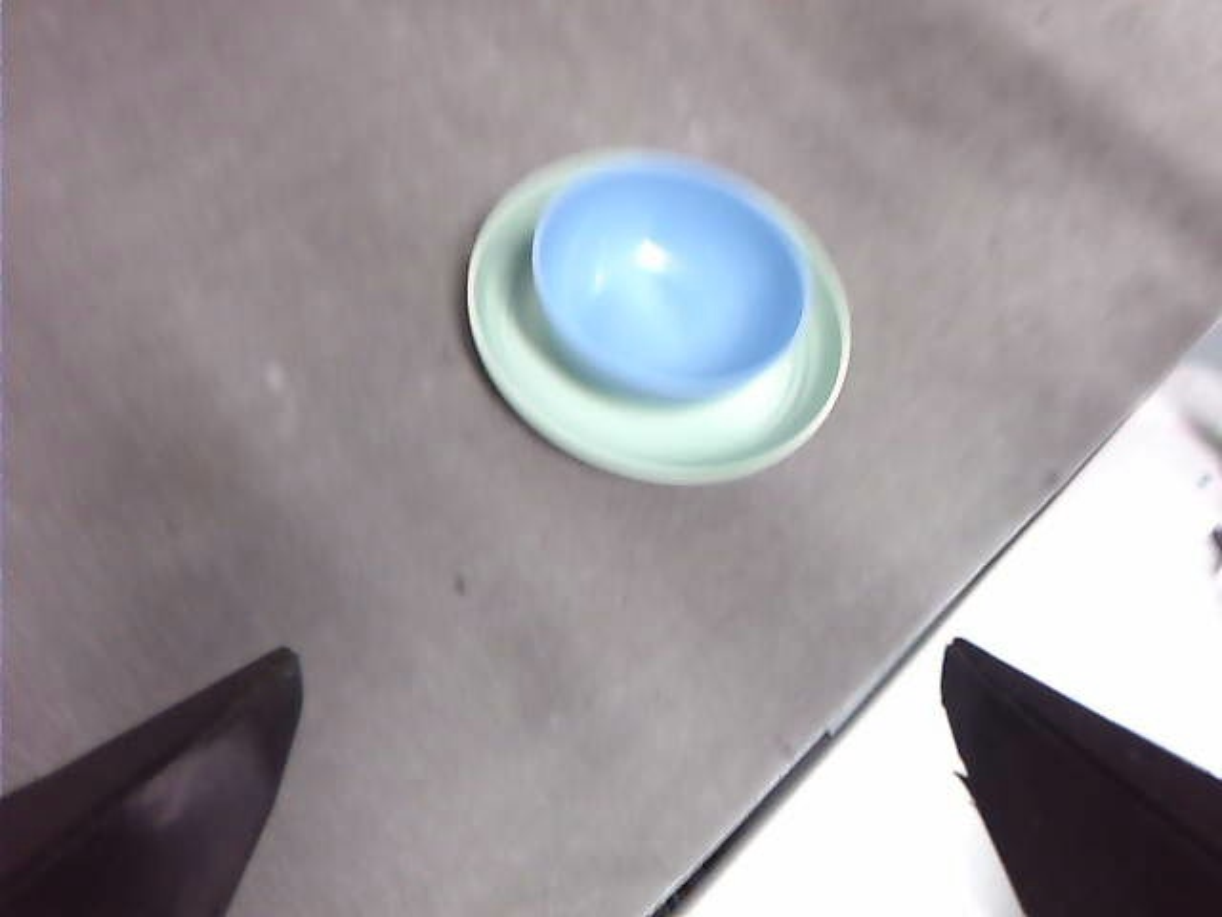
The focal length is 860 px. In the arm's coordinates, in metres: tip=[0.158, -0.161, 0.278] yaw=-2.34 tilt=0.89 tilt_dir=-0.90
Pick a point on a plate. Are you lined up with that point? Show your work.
Plate: at (762, 423)
Going straight down, the gripper lands at: (526, 856)
Offset right in the picture: about 0.109 m
Offset up in the picture: about 0.203 m
Picture right, in the arm's axes = (cos(yaw), sin(yaw)) = (cos(-2.34), sin(-2.34)) = (-0.696, -0.718)
Picture up, in the arm's axes = (-sin(yaw), cos(yaw)) = (0.718, -0.696)
Move = offset right * picture right + offset up * picture up = 0.109 * (-0.696, -0.718) + 0.203 * (0.718, -0.696) = (0.070, -0.220) m
Goal = tip + move = (0.158, -0.161) + (0.070, -0.220) = (0.228, -0.381) m
Distance to move = sqrt(0.070^2 + (-0.220)^2) = 0.231 m
Lined up (within 0.02 m)? 0.231 >= 0.02, so no
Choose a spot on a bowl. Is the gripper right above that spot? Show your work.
Bowl: at (667, 277)
Going straight down, the gripper lands at: (526, 856)
Offset right in the picture: about 0.060 m
Offset up in the picture: about 0.286 m
Picture right, in the arm's axes = (cos(yaw), sin(yaw)) = (cos(-2.34), sin(-2.34)) = (-0.696, -0.718)
Picture up, in the arm's axes = (-sin(yaw), cos(yaw)) = (0.718, -0.696)
Move = offset right * picture right + offset up * picture up = 0.060 * (-0.696, -0.718) + 0.286 * (0.718, -0.696) = (0.164, -0.242) m
Goal = tip + move = (0.158, -0.161) + (0.164, -0.242) = (0.322, -0.403) m
Distance to move = sqrt(0.164^2 + (-0.242)^2) = 0.292 m
Lined up (within 0.02 m)? 0.292 >= 0.02, so no
